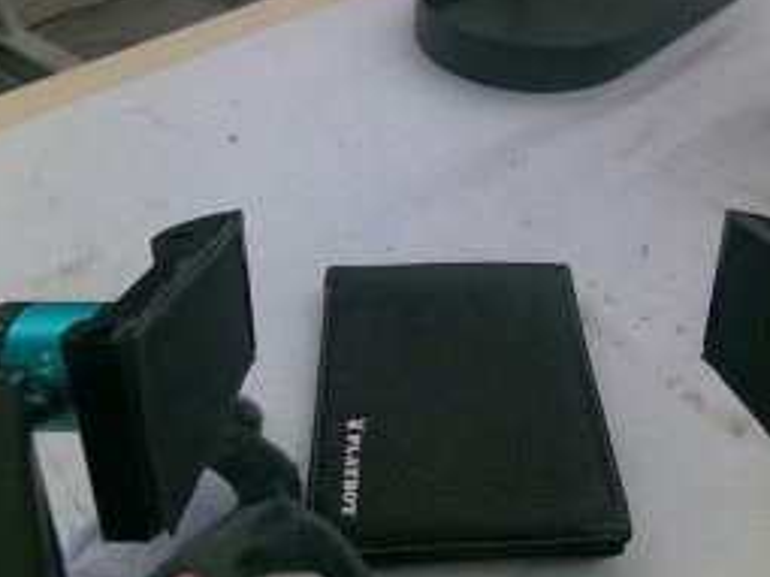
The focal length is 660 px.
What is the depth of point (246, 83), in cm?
39.0
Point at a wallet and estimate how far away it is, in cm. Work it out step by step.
Pixel: (466, 403)
Endpoints: (315, 417), (599, 407)
Span in the image = √((599 - 315)² + (417 - 407)²) = 284 px
Real span ≈ 9.4 cm
Depth = focal length × real span / span in the image = 660 × 9.4 / 284 = 21.8 cm
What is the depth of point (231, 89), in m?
0.385
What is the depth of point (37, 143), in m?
0.344
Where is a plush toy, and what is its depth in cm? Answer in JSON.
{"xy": [267, 563], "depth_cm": 14.4}
